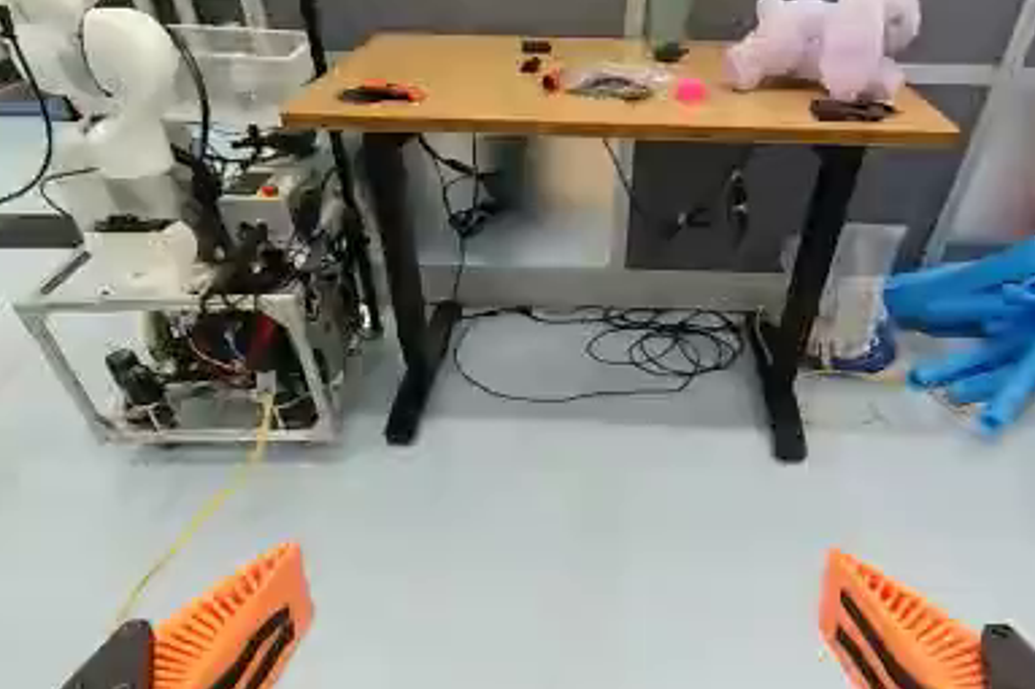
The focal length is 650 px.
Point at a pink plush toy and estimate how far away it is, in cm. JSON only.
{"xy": [841, 44], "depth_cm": 106.3}
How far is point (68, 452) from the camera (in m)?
1.464
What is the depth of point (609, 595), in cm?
118.3
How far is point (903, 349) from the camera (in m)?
1.766
